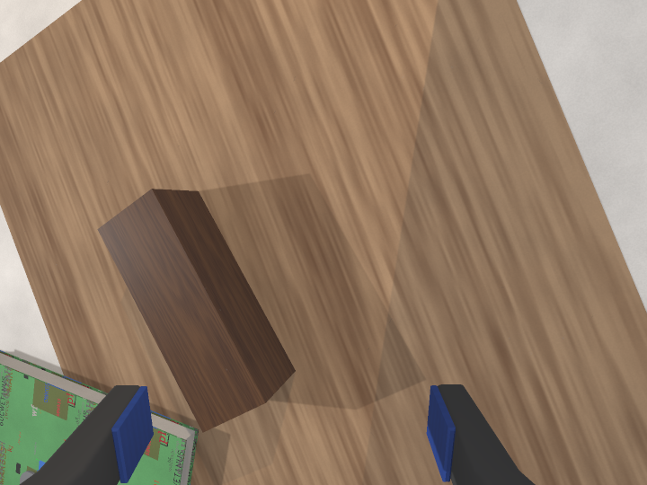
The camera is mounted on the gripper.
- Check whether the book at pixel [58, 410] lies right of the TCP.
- nope
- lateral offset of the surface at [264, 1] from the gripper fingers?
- left 2.5 cm
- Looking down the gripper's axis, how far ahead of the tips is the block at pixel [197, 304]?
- roughly 11.7 cm
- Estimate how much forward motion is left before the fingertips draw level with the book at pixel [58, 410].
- roughly 16.7 cm
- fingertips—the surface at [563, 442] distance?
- roughly 18.5 cm
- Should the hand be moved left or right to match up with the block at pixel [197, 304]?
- left
